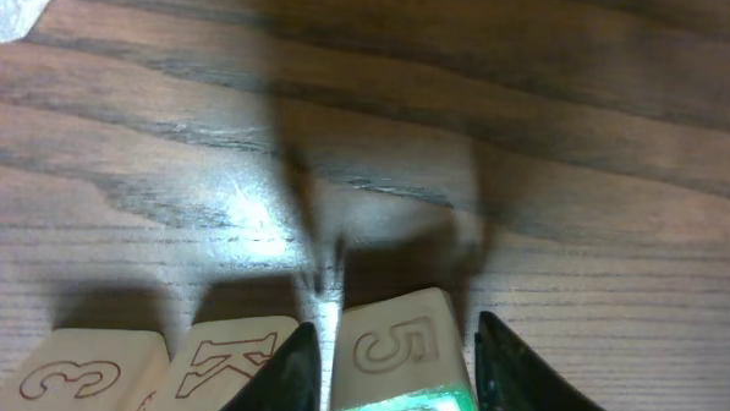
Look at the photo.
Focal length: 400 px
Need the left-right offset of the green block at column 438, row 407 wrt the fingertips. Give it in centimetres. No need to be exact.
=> Estimate: 1 cm right.
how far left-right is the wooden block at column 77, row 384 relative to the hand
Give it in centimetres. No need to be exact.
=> Roughly 7 cm left for the wooden block at column 77, row 384.
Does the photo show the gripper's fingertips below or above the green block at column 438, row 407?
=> The gripper's fingertips appear above the green block at column 438, row 407 in the photo.
